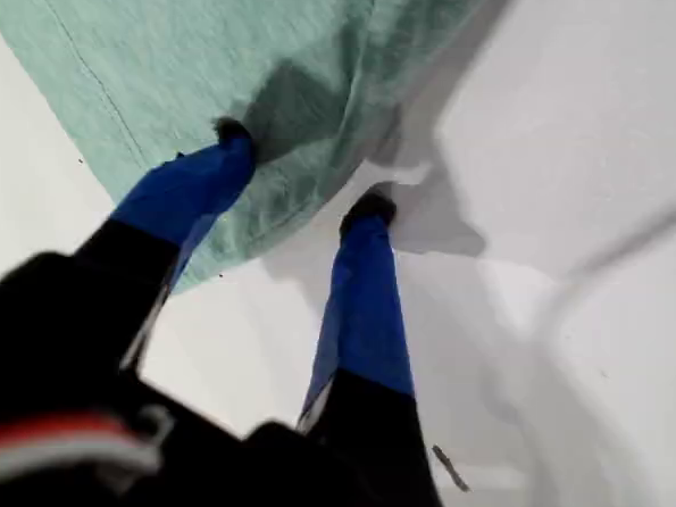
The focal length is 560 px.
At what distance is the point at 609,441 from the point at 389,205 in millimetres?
92

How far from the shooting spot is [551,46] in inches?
4.75

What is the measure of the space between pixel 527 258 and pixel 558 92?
43 mm

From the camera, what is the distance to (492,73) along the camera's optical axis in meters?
0.13

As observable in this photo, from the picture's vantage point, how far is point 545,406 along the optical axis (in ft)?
0.53

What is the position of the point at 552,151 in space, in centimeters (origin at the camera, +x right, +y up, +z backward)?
(5.0, 2.4, -13.1)

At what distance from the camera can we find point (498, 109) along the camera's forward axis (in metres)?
0.13

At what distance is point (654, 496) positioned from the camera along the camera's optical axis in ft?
0.52

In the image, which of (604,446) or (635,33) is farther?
(604,446)

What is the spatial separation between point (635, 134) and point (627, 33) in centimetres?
2.1

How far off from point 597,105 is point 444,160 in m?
0.04

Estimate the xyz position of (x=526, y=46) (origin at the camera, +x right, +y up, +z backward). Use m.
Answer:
(0.042, 0.046, -0.123)

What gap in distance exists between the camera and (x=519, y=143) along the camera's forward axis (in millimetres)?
133

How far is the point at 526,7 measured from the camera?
119 millimetres

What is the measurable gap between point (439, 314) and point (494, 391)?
2.9 cm

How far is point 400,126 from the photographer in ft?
0.47

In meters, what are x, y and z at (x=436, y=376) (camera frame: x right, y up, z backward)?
(0.031, -0.039, -0.176)

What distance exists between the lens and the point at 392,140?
0.15 meters
